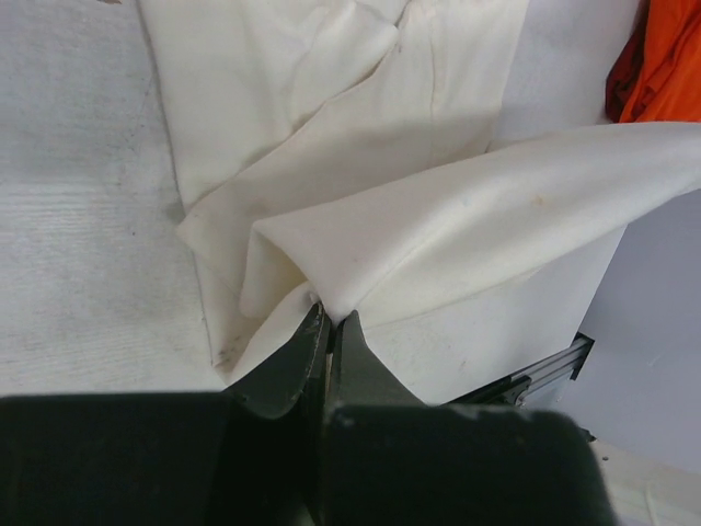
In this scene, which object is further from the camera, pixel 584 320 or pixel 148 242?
pixel 584 320

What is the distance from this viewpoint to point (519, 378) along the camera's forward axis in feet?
2.15

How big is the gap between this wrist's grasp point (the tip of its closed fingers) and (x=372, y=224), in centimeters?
3.6

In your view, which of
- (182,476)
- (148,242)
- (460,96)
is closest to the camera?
(182,476)

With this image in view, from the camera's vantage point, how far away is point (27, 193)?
0.18m

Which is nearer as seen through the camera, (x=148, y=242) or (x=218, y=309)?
(x=148, y=242)

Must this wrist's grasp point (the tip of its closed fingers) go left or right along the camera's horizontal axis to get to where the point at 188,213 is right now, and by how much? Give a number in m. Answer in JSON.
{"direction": "left", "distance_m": 0.081}

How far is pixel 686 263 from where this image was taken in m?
0.66

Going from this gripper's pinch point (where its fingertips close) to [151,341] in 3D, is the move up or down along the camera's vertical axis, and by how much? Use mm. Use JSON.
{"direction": "down", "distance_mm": 26}

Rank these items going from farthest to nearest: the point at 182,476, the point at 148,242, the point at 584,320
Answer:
the point at 584,320 → the point at 148,242 → the point at 182,476

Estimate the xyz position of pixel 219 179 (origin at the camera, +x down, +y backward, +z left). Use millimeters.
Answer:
(-48, -233, 70)

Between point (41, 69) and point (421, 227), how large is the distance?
162 millimetres

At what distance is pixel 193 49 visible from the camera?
0.20m

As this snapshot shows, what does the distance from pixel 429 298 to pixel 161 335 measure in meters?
0.17

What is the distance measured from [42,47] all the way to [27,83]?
1.5 centimetres

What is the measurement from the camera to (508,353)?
0.59 meters

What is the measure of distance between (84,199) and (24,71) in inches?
2.18

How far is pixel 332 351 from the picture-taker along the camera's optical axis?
0.10 metres

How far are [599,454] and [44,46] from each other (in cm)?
59.4

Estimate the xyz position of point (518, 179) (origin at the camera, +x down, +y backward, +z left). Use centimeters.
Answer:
(-3.6, -17.6, -7.0)

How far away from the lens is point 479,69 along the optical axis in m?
0.32

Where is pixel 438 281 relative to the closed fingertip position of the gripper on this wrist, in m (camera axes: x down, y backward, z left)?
(-0.012, -0.012, -0.039)

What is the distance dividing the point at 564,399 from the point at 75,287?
89.9cm

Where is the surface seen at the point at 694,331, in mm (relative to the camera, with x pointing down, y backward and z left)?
(99, -662, -539)

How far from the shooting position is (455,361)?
1.638 feet

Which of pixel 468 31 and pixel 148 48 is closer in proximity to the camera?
pixel 148 48

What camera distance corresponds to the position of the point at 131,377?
0.831ft
